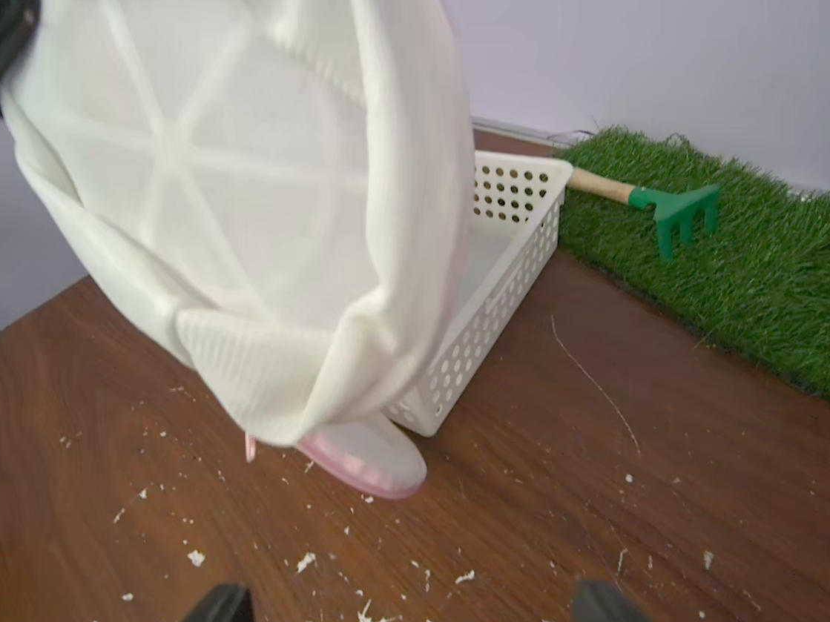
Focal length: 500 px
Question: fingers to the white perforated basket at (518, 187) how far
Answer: ~42.7 centimeters

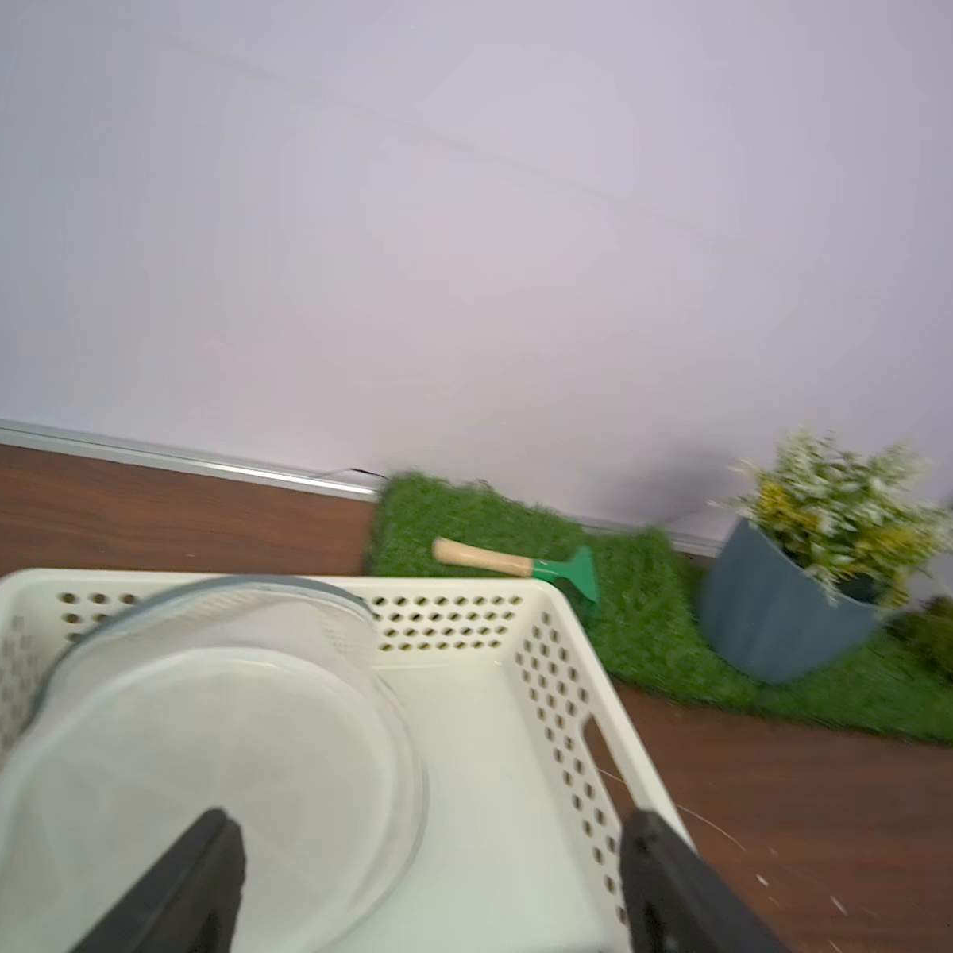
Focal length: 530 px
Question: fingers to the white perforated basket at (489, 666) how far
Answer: ~33.5 centimeters

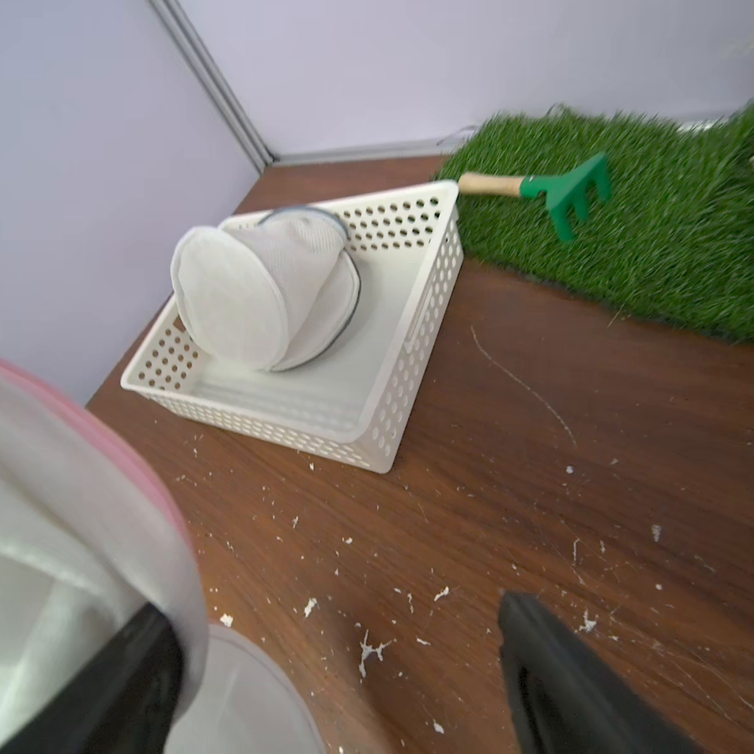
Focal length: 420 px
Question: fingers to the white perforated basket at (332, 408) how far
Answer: ~33.8 centimeters

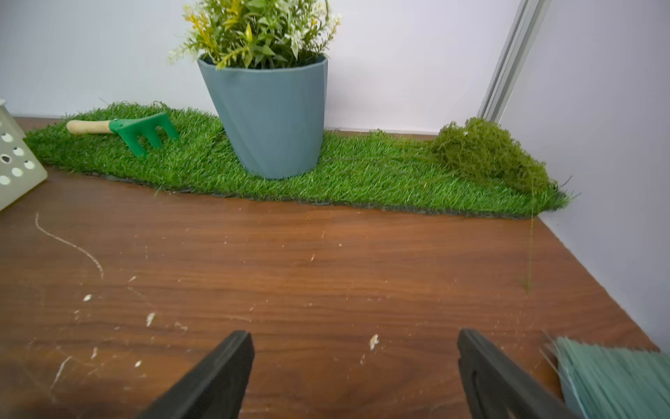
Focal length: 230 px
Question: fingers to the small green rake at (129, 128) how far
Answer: ~38.3 centimeters

